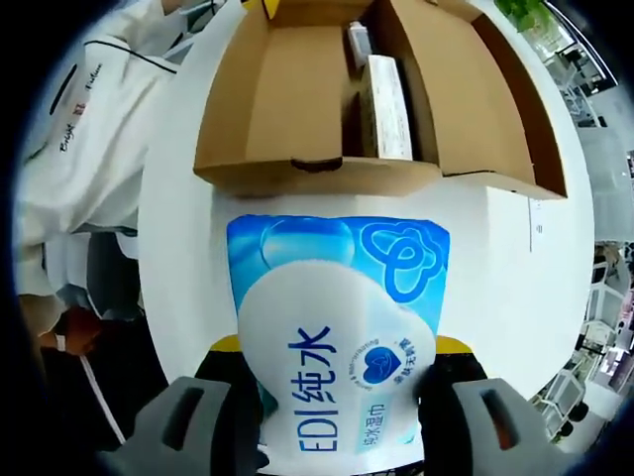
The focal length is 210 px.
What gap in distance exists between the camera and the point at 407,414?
2.58 inches

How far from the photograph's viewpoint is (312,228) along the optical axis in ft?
0.236

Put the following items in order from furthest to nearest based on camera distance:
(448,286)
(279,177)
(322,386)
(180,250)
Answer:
(448,286), (180,250), (279,177), (322,386)

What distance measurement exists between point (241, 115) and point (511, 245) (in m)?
0.371

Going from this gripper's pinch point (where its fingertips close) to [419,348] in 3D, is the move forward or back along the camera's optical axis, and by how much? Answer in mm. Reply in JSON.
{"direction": "back", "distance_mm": 62}

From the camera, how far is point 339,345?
0.063m

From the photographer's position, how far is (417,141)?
132mm

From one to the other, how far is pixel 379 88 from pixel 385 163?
0.273ft

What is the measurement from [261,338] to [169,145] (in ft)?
0.865

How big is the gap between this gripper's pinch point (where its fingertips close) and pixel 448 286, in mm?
145

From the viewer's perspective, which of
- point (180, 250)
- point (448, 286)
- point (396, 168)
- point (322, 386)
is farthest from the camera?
point (448, 286)

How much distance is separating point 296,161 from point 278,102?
13.9 cm

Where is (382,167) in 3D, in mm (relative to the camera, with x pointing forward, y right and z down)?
(112, 28, -43)

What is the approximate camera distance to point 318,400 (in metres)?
0.062

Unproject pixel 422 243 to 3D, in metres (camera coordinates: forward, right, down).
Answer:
(0.073, 0.033, 0.001)

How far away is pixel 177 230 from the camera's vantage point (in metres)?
0.184

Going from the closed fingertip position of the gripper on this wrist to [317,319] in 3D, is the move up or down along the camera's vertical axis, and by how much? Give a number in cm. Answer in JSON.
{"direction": "up", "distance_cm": 3.0}

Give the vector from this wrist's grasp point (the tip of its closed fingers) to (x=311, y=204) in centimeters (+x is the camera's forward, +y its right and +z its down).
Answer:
(6.7, -3.2, -9.0)

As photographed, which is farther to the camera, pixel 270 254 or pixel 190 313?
pixel 190 313

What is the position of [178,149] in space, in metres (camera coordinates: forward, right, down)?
(0.180, -0.186, -0.111)

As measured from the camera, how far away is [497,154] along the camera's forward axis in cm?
12.2

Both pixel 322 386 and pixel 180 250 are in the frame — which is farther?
pixel 180 250

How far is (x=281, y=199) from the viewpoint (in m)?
0.193

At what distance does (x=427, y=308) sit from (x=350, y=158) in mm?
83

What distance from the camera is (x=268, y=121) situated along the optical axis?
187mm

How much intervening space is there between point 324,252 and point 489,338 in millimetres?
310

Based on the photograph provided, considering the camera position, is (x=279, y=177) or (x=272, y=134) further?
(x=272, y=134)
